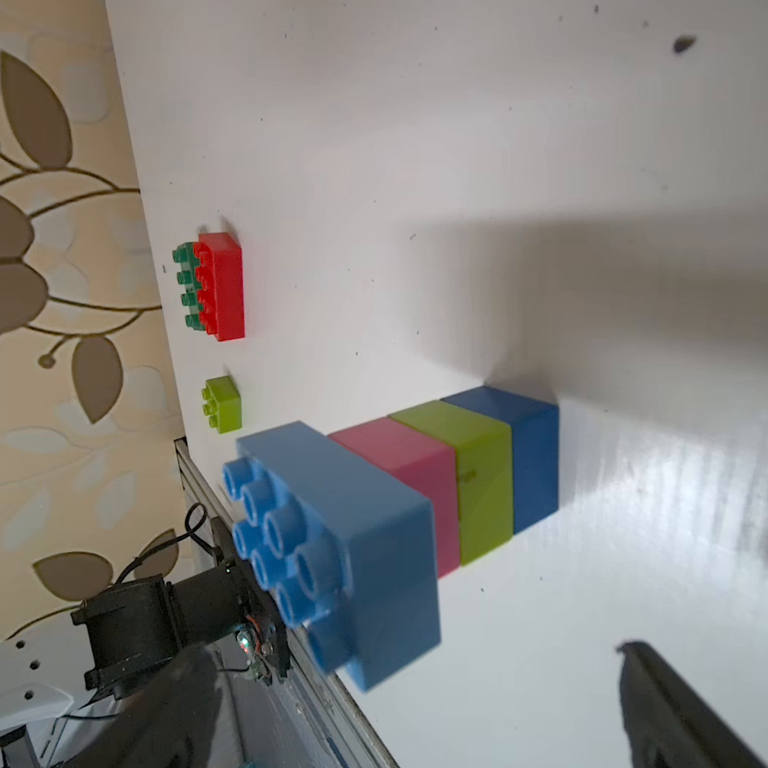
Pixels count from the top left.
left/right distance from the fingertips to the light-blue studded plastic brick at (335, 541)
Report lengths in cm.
1.3cm left
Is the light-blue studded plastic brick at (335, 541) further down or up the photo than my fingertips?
up
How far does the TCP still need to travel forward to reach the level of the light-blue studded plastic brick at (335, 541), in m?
0.007m
